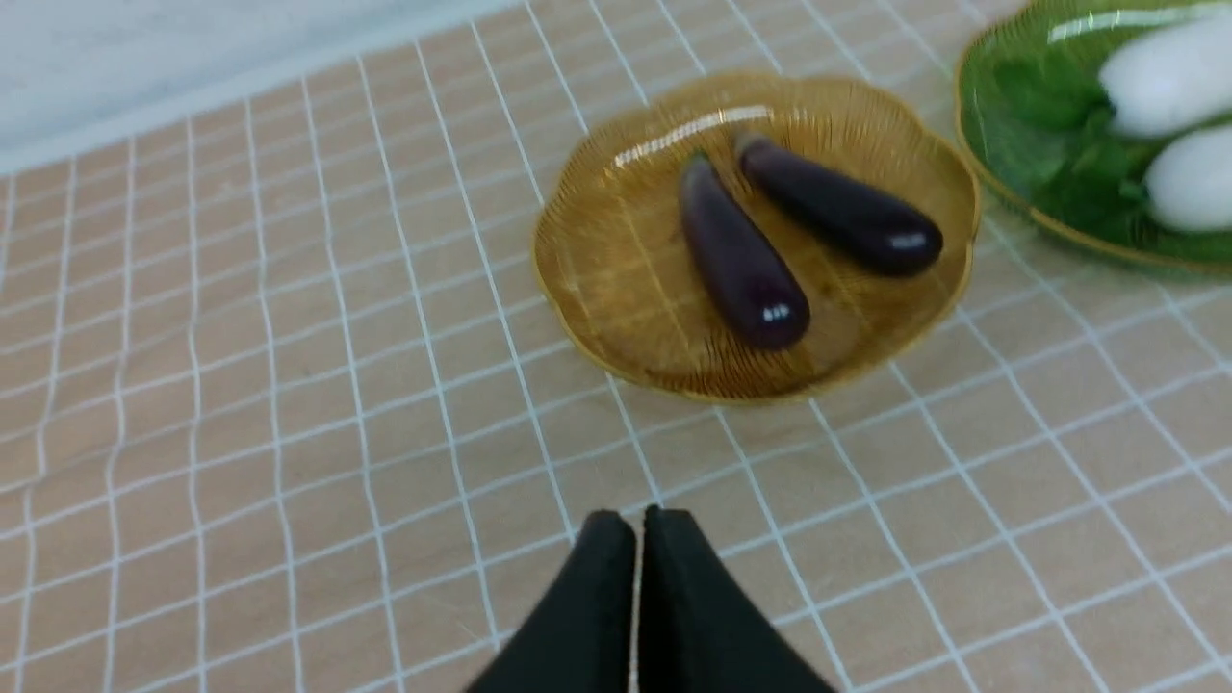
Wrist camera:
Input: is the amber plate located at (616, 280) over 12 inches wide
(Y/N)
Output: N
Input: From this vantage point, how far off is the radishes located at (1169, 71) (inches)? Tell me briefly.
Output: 18.8 inches.
